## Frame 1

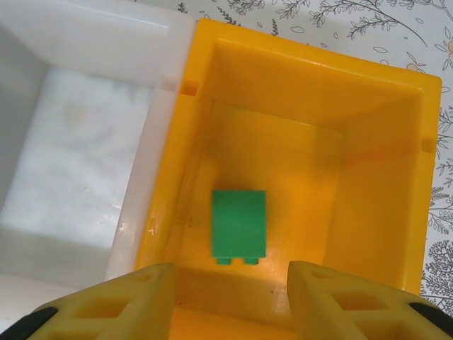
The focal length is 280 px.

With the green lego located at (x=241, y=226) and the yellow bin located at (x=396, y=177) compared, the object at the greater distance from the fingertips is the yellow bin.
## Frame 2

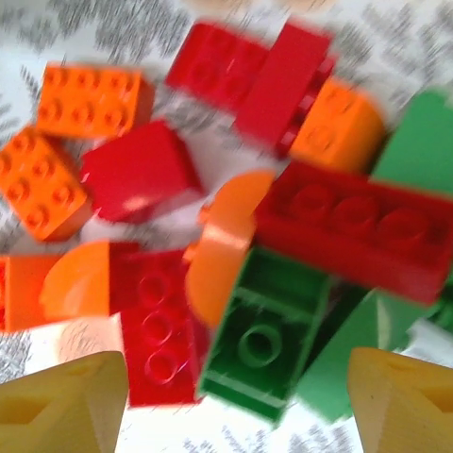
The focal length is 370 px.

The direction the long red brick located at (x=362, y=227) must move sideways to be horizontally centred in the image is left.
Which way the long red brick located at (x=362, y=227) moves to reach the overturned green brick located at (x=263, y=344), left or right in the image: left.
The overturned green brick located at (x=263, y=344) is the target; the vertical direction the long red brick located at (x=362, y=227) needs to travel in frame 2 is down.
